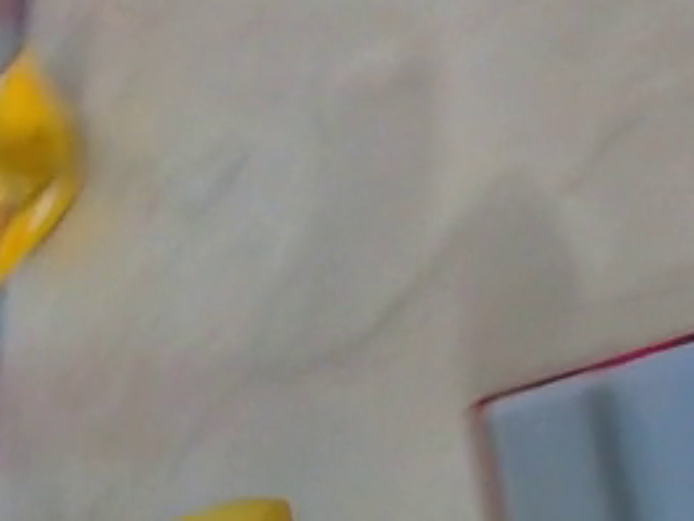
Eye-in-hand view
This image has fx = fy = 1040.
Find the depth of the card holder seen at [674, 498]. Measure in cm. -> It's roughly 31.9cm from the lens.
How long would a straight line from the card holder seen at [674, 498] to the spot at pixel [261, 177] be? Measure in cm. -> Around 29.3cm.
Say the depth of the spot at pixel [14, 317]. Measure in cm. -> The spot at pixel [14, 317] sits about 78.8cm away.
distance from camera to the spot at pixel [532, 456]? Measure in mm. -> That's 368mm.
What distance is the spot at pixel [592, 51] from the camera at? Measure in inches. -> 14.6in from the camera.
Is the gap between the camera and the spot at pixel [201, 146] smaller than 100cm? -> yes
